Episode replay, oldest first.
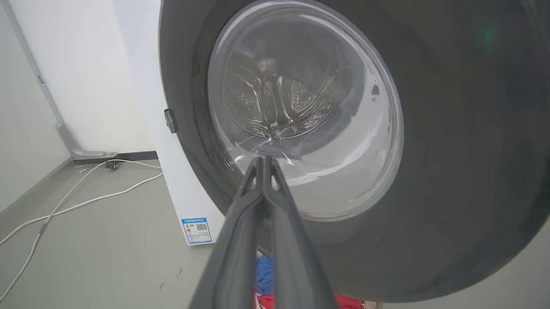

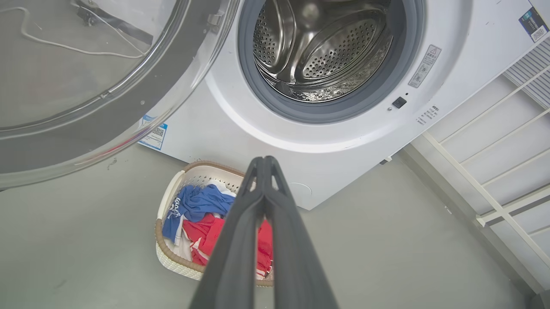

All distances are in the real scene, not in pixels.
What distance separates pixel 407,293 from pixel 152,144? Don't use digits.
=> One hundred four centimetres
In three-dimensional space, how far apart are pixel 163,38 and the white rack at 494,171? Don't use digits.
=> Two hundred twenty-five centimetres
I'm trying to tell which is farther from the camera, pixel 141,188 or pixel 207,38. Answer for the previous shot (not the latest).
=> Pixel 141,188
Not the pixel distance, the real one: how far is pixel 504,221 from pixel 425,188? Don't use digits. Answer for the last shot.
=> Seventy-four centimetres
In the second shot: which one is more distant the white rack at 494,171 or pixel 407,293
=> The white rack at 494,171
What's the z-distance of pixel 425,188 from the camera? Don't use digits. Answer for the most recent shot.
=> One hundred fifty-one centimetres
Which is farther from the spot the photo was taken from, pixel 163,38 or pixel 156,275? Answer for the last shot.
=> Pixel 156,275
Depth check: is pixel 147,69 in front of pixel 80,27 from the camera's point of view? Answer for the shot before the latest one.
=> Yes
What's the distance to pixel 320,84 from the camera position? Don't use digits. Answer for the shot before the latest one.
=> Forty-seven centimetres
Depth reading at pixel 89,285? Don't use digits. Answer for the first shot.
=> Fifty-seven centimetres
